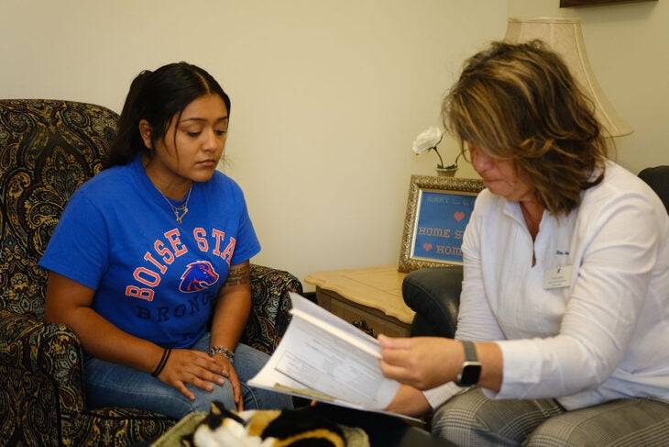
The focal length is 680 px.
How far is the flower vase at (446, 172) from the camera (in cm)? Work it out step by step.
Opposite edges: (436, 171), (456, 172)
Physical span ≈ 7.9 cm
Span in pixels = √((456 − 436)² + (172 − 171)²) = 20 px
Depth = focal length × physical span ÷ span in pixels = 680 × 7.9 ÷ 20 = 268.6 cm
